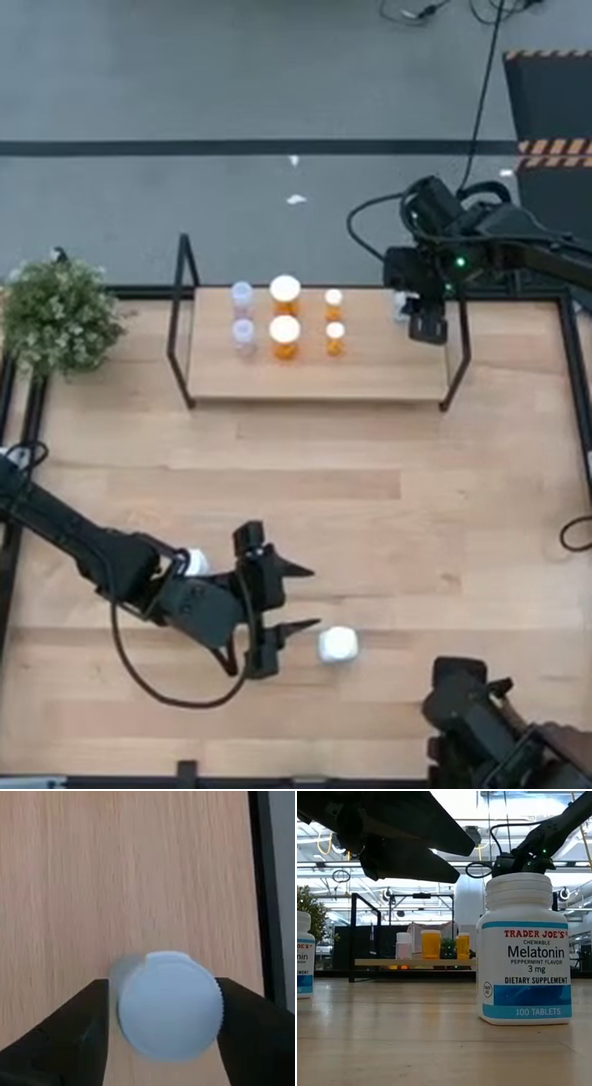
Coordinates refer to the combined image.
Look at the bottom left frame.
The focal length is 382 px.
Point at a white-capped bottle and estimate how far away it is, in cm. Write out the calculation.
Location: (170, 1006)
Endpoints: (161, 952), (174, 1062)
Size in pixels = sqrt((174 - 161)^2 + (1062 - 952)^2) = 111 px
True size: about 2.9 cm
Depth = focal length * true size / size in pixels = 382 * 2.9 / 111 = 10.0 cm
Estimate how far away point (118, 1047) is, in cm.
14.8
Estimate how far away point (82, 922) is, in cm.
14.8
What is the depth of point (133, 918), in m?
0.15
